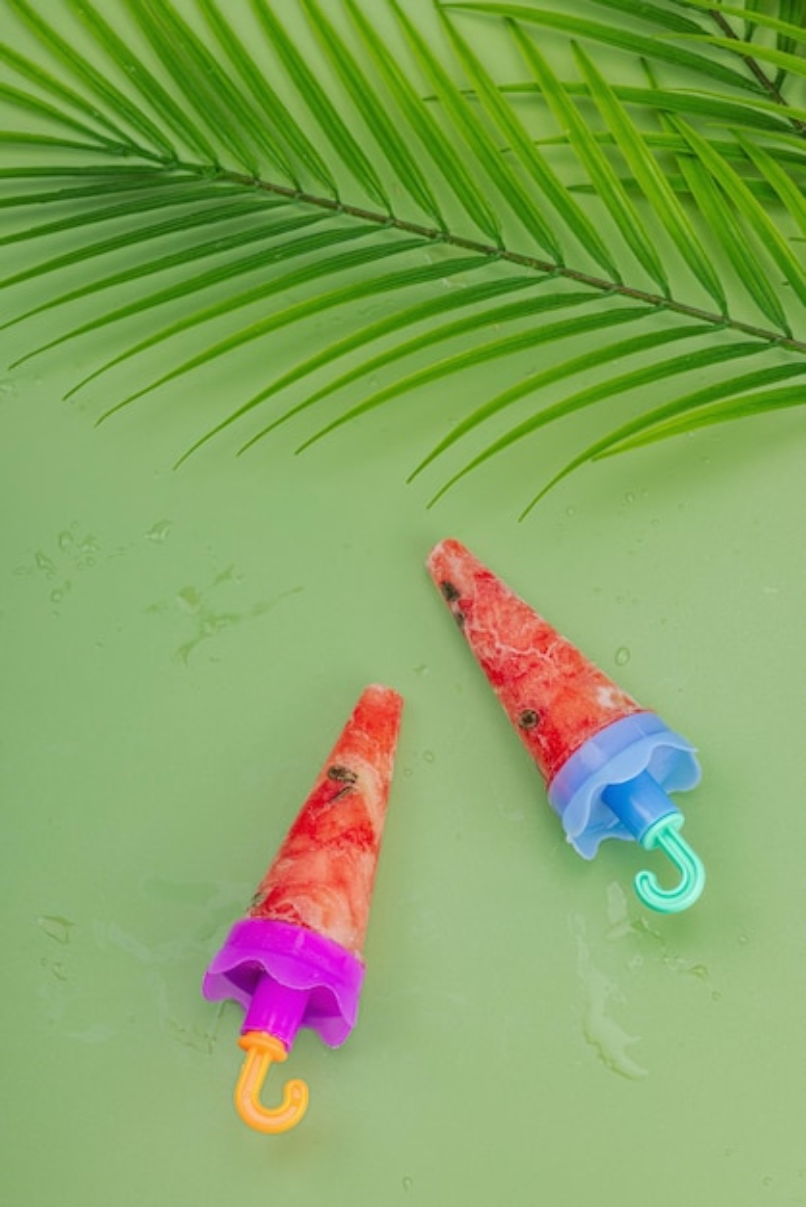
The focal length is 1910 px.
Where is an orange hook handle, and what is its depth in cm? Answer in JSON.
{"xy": [255, 1080], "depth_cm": 70.4}
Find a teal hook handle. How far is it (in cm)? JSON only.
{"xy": [681, 864], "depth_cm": 72.5}
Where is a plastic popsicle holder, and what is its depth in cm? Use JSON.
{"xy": [311, 916], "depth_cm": 72.0}
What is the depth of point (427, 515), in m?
0.82
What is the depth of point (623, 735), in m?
0.73
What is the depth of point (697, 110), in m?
0.79
